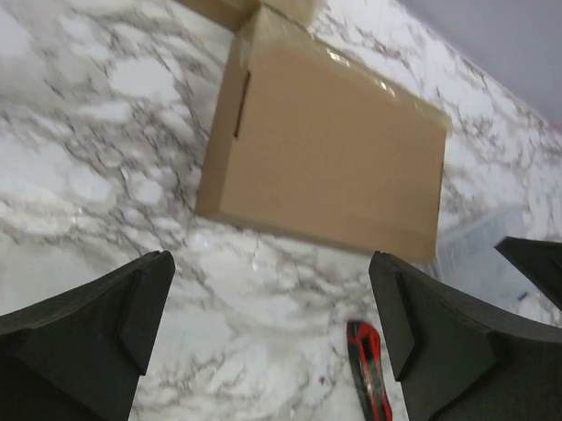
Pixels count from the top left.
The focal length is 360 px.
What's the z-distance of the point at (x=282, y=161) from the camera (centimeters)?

approx. 30.7 centimeters

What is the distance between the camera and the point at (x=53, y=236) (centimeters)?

approx. 27.2 centimeters

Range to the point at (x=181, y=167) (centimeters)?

approx. 32.5 centimeters

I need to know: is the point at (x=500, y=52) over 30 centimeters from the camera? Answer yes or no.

yes

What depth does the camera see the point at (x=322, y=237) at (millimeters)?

approx. 325 millimeters

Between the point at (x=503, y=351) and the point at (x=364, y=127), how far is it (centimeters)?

approx. 31.8 centimeters

